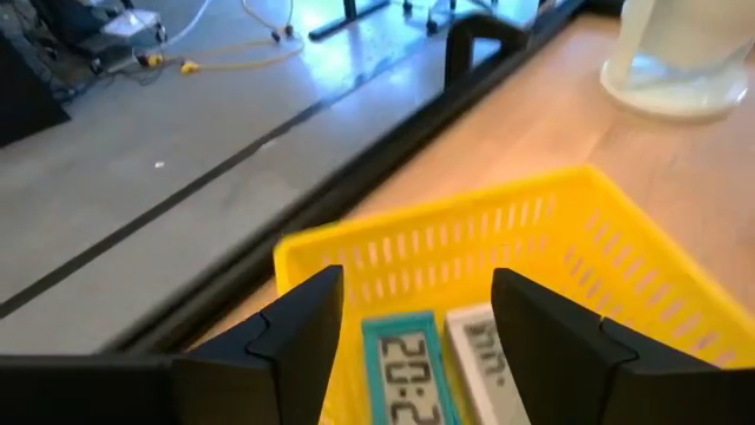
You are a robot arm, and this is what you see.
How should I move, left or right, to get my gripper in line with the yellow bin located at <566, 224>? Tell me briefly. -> Right, no doubt.
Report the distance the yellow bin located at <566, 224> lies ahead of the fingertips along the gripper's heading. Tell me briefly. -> Something like 8.2 cm.
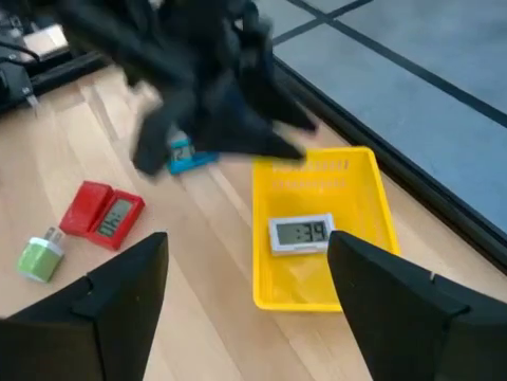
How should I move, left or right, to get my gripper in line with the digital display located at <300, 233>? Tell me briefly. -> Right, no doubt.
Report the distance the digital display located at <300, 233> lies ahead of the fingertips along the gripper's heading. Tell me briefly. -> Something like 19.2 cm.
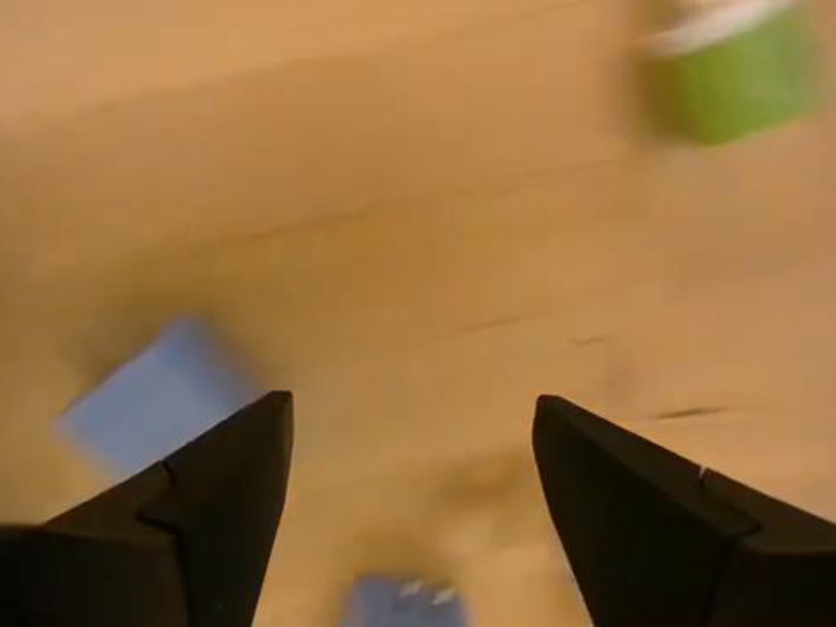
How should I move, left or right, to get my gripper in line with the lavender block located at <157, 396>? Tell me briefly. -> Left, no doubt.
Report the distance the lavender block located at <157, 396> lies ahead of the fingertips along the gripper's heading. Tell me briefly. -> Something like 4.9 cm.
